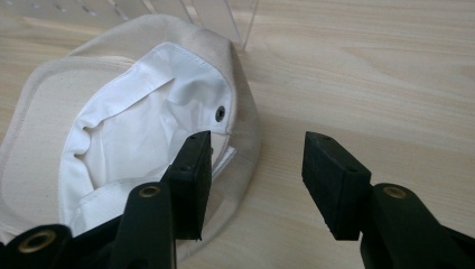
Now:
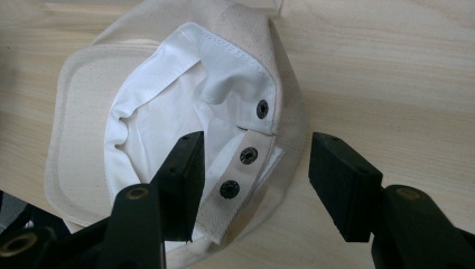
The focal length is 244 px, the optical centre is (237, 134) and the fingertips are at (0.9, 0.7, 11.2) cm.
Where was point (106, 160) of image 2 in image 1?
[62, 170]
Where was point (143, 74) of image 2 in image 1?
[115, 88]
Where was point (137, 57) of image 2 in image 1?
[111, 72]
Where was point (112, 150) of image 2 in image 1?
[70, 160]
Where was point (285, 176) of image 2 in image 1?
[239, 185]
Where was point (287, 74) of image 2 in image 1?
[244, 91]
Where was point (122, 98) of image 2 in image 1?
[90, 109]
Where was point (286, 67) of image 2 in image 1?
[243, 86]
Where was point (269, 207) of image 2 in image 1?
[223, 218]
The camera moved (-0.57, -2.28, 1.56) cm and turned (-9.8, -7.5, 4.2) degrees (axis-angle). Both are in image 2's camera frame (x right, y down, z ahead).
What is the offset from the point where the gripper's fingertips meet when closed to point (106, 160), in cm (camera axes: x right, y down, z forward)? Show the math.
Match in image 1: (62, 170)
Lens distortion: small
With the camera's turn undone = (62, 170) rotated by (9.8, 7.5, -4.2) degrees = (110, 137)
Disparity in y = 137 − 160 = -23 px
Pixels from centre = 137 − 134 = 3 px
Depth = (focal length × move down − pixels from centre × move ahead) / disparity = (244 × (-2.28) − 3 × 1.56) / (-23) = (-556.32 − 4.68) / (-23) = -561 / (-23) = 24.4 cm
Right of the camera = (x − centre x) × depth / focal length = (106 − 237) × 24.4 / 244 = -13.1 cm
Down from the camera = (y − centre y) × depth / focal length = (160 − 134) × 24.4 / 244 = 2.6 cm
From the fingertips = (right, down, depth) − fingertips = (-13.1, 2.6, 24.4) − (0.9, 0.7, 11.2) = (-14.0, 1.9, 13.2) cm
Between the fingers? no
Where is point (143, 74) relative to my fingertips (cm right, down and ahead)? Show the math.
Match in image 1: (115, 88)
Lens distortion: small
With the camera's turn undone = (115, 88) rotated by (9.8, 7.5, -4.2) degrees = (144, 55)
Disparity in y = 55 − 74 = -19 px
Pixels from centre = 55 − 134 = -79 px
Depth = (focal length × move down − pixels from centre × move ahead) / disparity = (244 × (-2.28) − (-79) × 1.56) / (-19) = (-556.32 − (-123.24)) / (-19) = -433.08 / (-19) = 22.8 cm
Right of the camera = (x − centre x) × depth / focal length = (143 − 237) × 22.8 / 244 = -8.8 cm
Down from the camera = (y − centre y) × depth / focal length = (74 − 134) × 22.8 / 244 = -5.6 cm
From the fingertips = (right, down, depth) − fingertips = (-8.8, -5.6, 22.8) − (0.9, 0.7, 11.2) = (-9.7, -6.3, 11.6) cm
Between the fingers? no
